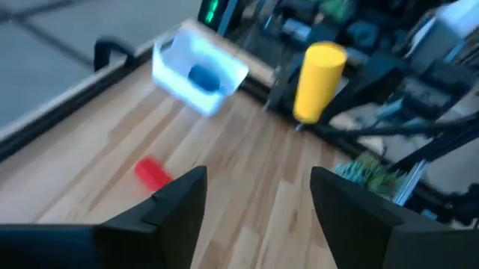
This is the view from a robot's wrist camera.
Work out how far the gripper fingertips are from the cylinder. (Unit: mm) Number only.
113

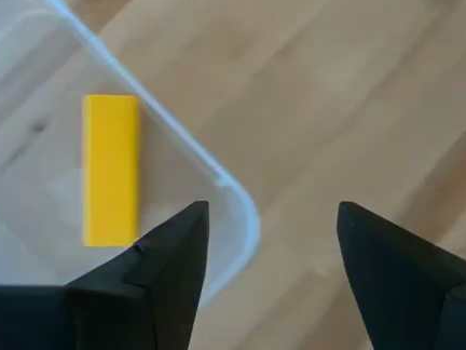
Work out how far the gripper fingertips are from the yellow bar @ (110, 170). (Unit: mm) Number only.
134

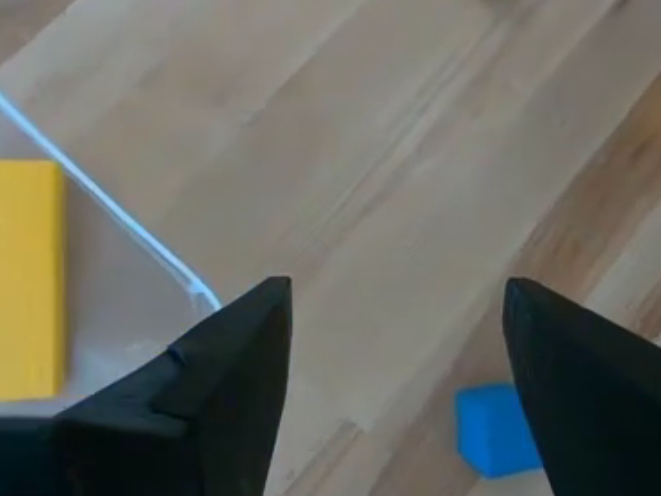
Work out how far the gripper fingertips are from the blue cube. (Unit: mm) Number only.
169

